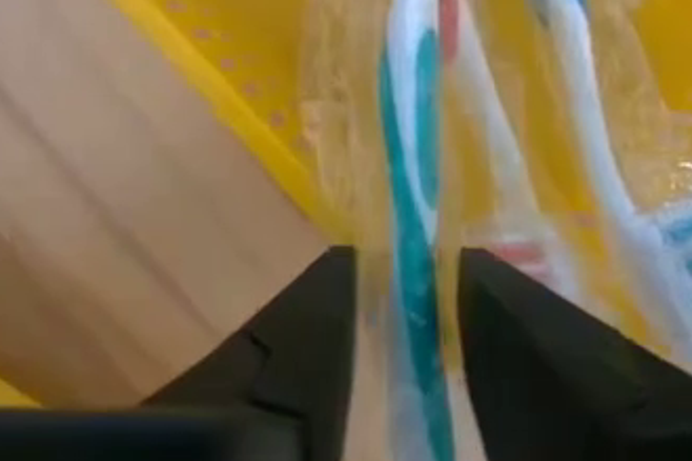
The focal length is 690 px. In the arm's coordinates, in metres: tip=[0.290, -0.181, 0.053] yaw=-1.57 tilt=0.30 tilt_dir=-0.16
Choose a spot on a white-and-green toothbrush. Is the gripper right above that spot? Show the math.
White-and-green toothbrush: pixel (411, 89)
Spot straight below the gripper: (421, 272)
Gap right in the picture ≈ -0.002 m
Gap up in the picture ≈ 0.029 m
Picture right, in the arm's axes = (cos(yaw), sin(yaw)) = (cos(-1.57), sin(-1.57)) = (0.001, -1.000)
Picture up, in the arm's axes = (-sin(yaw), cos(yaw)) = (1.000, 0.001)
Move = gap right × picture right + gap up × picture up = -0.002 × (0.001, -1.000) + 0.029 × (1.000, 0.001) = (0.029, 0.002) m
Target = tip + move = (0.290, -0.181) + (0.029, 0.002) = (0.319, -0.179) m
Length of the move = √(0.029² + 0.002²) = 0.029 m
Lined up (within 0.02 m)? 0.029 ≥ 0.02, so no
